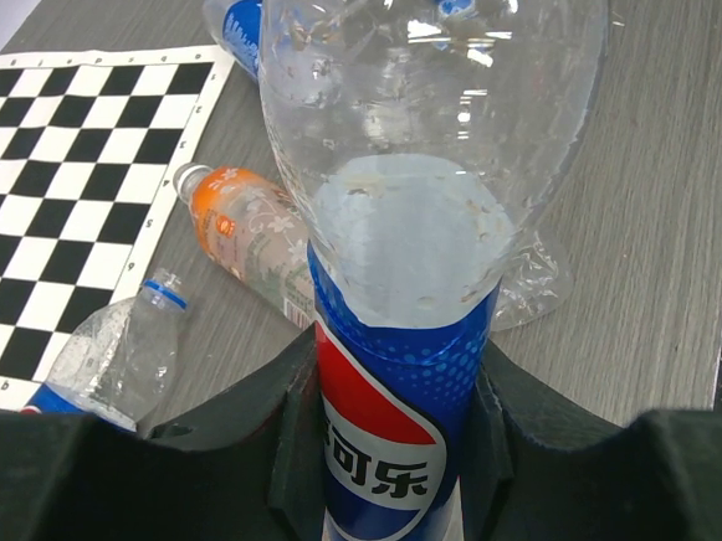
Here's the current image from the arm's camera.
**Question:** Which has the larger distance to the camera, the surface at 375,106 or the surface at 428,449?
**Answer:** The surface at 428,449.

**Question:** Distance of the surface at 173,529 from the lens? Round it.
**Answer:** Approx. 2 inches.

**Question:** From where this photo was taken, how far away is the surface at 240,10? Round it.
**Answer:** Approx. 16 inches.

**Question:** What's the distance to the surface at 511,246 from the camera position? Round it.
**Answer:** Approx. 3 inches.

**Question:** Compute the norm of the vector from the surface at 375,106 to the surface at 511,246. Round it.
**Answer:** Approx. 1 inch.

